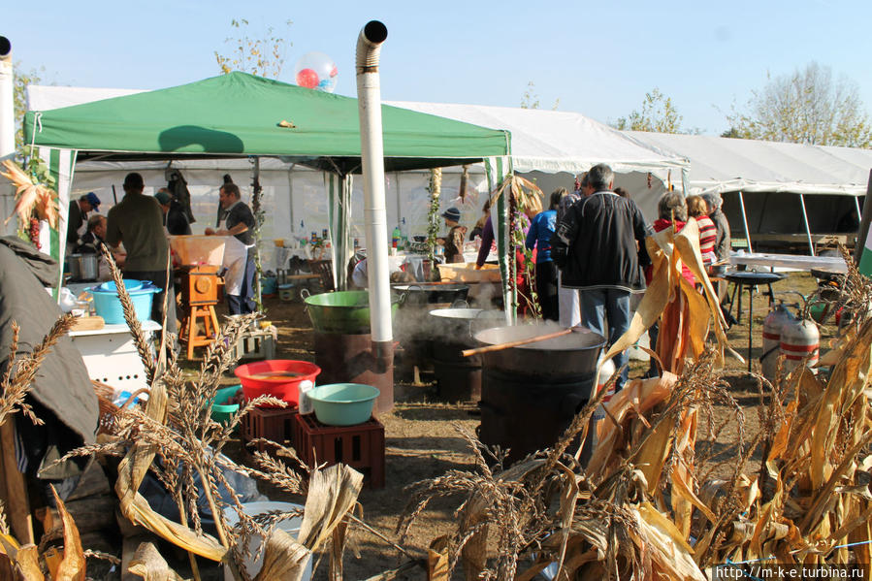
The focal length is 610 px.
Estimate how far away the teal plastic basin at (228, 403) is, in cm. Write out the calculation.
Opposite edges: (227, 386), (223, 426)
True size ≈ 29.1 cm
Size in pixels = √((227 - 223)² + (426 - 386)²) = 40 px
Depth = focal length · true size / size in pixels = 610 · 29.1 / 40 = 443.8 cm
